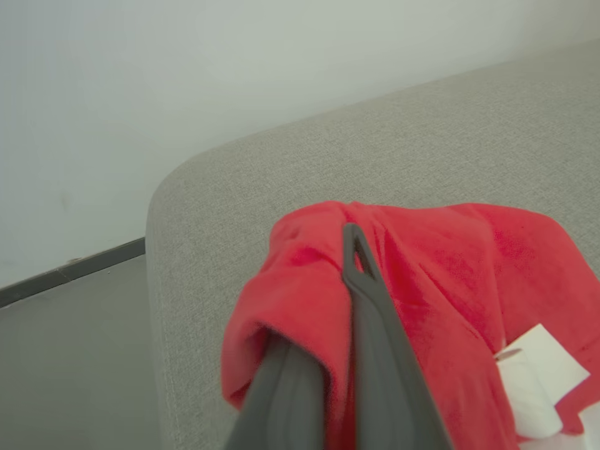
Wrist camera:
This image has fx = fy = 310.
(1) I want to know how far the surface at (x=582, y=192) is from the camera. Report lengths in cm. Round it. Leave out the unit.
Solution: 22
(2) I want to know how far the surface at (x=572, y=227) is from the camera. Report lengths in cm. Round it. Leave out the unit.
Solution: 21
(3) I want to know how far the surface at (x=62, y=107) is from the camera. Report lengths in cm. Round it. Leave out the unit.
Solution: 52
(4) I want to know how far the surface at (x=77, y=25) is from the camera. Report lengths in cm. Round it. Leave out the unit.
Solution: 46
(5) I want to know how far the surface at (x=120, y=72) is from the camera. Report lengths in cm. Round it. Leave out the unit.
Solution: 52
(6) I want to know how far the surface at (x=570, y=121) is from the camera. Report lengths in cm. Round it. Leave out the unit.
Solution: 29
